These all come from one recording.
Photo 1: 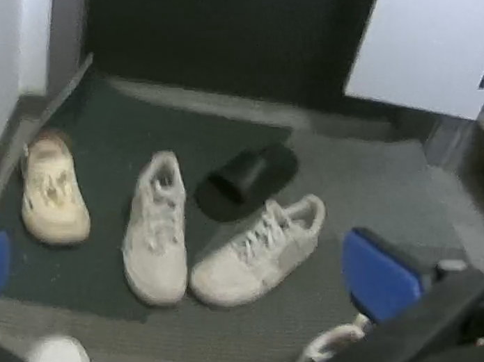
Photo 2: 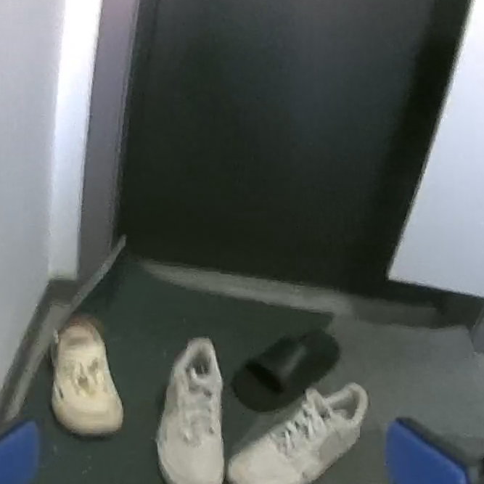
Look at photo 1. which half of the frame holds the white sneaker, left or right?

left

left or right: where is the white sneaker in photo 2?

left

